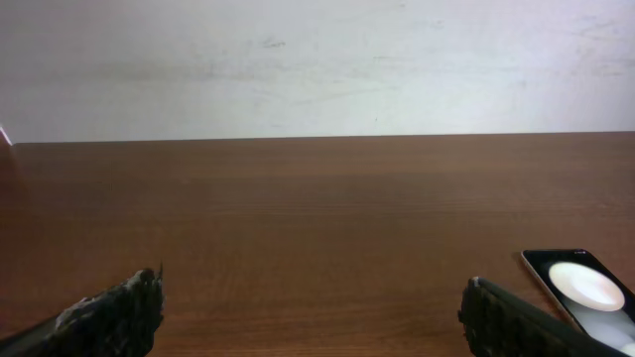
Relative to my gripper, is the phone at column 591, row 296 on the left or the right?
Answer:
right
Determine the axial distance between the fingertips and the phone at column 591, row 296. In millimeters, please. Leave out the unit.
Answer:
146
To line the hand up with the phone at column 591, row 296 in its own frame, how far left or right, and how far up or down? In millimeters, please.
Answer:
253 to the right, 154 down
